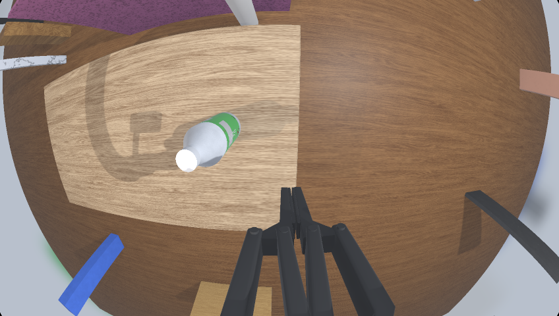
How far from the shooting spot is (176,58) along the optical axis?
1.185 feet

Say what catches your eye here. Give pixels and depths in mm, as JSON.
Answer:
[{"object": "bottle", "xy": [208, 141], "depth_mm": 261}]

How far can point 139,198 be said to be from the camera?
48.6 centimetres

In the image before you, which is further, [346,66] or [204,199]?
[346,66]

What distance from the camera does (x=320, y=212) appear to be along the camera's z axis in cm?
125.1

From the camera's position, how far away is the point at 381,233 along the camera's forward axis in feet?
4.40

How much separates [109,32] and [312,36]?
1341 millimetres

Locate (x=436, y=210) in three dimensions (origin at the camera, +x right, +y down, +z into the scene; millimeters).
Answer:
(1340, 449, 1293)

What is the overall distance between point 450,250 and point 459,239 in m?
0.17

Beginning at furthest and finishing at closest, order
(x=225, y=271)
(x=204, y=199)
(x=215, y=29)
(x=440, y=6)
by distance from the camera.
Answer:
1. (x=225, y=271)
2. (x=440, y=6)
3. (x=204, y=199)
4. (x=215, y=29)

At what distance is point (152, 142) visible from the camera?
0.43 m

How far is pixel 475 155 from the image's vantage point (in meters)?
1.12

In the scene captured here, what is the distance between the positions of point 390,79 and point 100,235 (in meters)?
2.90

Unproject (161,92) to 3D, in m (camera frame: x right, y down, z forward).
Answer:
(-0.273, -0.152, 0.386)

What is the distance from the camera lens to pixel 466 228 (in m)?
1.43

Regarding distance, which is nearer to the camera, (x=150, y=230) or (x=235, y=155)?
(x=235, y=155)

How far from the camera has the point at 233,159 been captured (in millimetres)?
445

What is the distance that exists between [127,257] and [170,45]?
2205 millimetres
